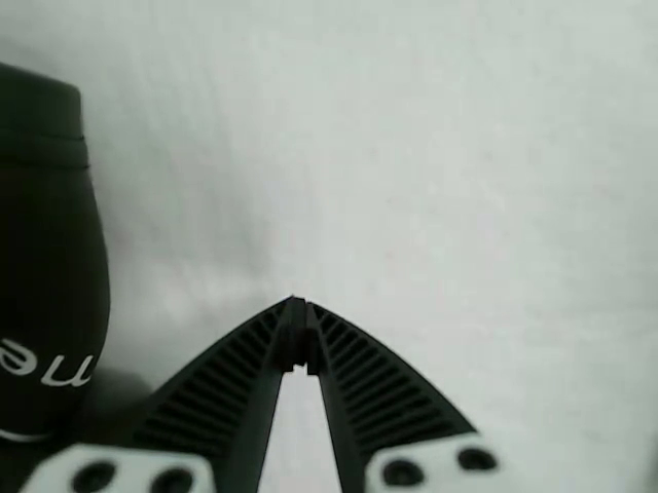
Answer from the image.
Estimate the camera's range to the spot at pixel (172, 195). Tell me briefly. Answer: It's roughly 5 inches from the lens.
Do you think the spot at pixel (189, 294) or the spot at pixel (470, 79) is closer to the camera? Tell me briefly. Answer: That would be the spot at pixel (470, 79).
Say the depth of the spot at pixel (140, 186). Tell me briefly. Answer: Maybe 5 inches.
